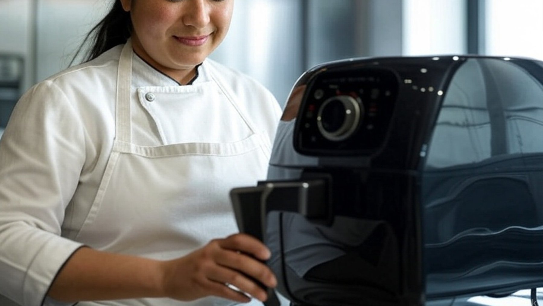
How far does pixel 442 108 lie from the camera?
2.15 ft

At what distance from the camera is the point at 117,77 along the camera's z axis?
0.95m

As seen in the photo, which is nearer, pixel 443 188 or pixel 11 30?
pixel 443 188

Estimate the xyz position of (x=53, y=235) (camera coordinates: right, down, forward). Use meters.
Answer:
(-0.21, 0.08, 0.79)

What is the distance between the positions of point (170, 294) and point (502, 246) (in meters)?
0.31

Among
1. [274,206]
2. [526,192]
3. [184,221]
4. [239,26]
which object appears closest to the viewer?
[274,206]

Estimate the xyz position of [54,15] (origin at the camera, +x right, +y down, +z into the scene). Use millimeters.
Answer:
(-766, -486, 2852)

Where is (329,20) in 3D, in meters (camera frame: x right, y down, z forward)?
(0.25, -0.57, 3.50)

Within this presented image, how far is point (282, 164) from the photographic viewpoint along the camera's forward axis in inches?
28.1

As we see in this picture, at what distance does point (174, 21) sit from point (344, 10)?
262 centimetres

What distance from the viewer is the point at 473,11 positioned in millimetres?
2850

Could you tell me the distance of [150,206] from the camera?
2.94 feet

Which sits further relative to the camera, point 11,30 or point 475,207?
point 11,30

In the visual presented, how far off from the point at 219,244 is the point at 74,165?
0.88 ft

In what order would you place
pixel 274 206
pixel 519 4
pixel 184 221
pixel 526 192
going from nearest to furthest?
pixel 274 206 < pixel 526 192 < pixel 184 221 < pixel 519 4

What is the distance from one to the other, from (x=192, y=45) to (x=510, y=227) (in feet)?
1.34

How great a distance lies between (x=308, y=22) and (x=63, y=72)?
262 centimetres

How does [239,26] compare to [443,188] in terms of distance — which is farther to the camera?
[239,26]

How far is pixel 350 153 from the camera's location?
649 mm

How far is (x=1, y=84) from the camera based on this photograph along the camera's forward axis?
276 centimetres

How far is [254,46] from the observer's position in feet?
11.0

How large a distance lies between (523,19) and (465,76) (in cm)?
199

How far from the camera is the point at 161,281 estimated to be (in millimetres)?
727
